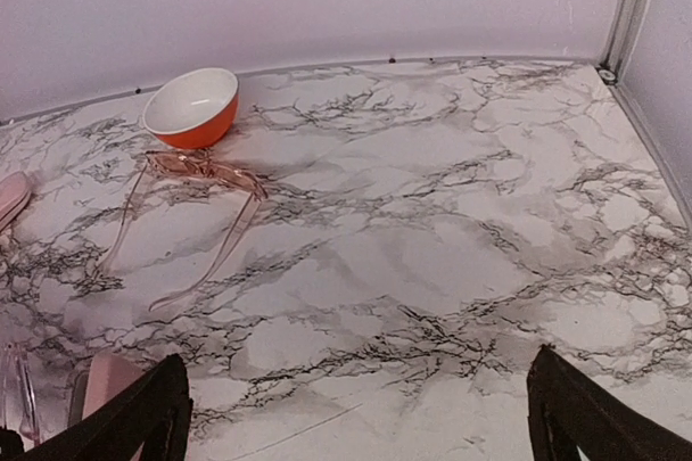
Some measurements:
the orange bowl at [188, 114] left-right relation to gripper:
left
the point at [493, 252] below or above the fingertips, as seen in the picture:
above
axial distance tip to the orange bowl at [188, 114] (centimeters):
37.6
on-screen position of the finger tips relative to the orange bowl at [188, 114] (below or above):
below
